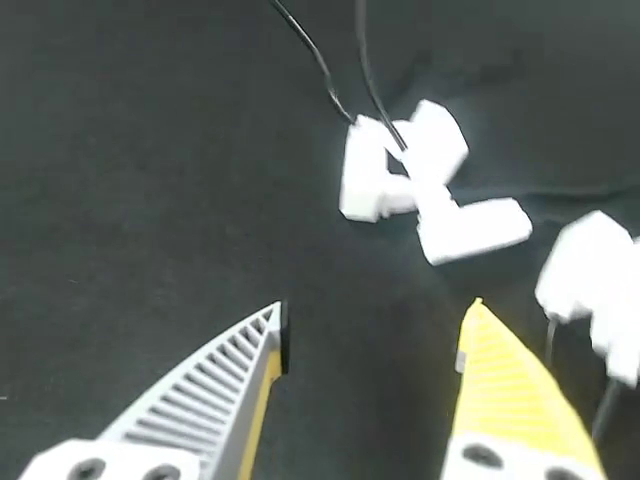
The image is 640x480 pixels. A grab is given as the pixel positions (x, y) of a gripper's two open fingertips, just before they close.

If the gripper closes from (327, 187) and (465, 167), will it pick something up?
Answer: Yes

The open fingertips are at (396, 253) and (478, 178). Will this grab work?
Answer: Yes

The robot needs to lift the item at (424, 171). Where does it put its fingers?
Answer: [[326, 190], [469, 172]]

